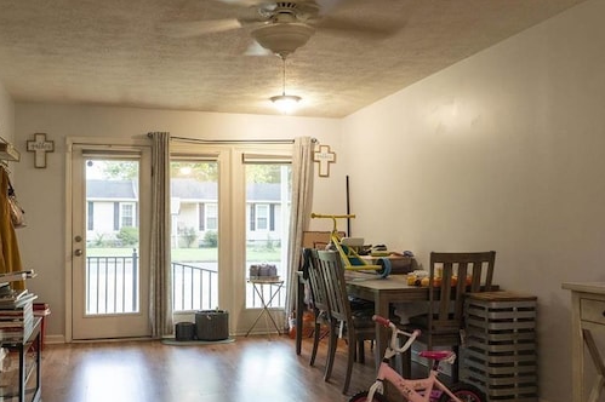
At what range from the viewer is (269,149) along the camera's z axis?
20.0 ft

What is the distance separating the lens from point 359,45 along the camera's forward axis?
3811mm

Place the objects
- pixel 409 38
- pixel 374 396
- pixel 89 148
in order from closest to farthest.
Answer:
pixel 374 396
pixel 409 38
pixel 89 148

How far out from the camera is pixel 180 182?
5.87 m

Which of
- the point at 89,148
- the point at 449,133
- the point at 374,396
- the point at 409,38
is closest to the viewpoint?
the point at 374,396

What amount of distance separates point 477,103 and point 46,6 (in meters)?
2.84

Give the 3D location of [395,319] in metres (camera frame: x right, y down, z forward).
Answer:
(0.63, 0.80, 3.86)

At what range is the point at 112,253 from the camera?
18.5ft

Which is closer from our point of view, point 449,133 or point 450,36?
point 450,36

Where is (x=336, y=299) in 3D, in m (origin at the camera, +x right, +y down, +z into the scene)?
(0.24, 0.70, 4.04)

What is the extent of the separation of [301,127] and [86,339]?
3.12 meters

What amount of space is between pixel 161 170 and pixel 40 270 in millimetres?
1512

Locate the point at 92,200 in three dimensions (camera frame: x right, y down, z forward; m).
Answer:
(-2.09, -0.01, 5.60)

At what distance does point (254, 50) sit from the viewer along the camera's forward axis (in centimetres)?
388

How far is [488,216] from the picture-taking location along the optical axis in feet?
13.0

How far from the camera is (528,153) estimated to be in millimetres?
3631

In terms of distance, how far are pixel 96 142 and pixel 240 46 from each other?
2.46 m

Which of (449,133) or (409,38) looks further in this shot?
(449,133)

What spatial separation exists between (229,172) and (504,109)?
301 cm

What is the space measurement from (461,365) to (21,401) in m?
2.74

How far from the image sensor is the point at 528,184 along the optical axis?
3.62 metres

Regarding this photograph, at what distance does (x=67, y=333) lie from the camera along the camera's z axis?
5.43 m

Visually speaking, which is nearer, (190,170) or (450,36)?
(450,36)
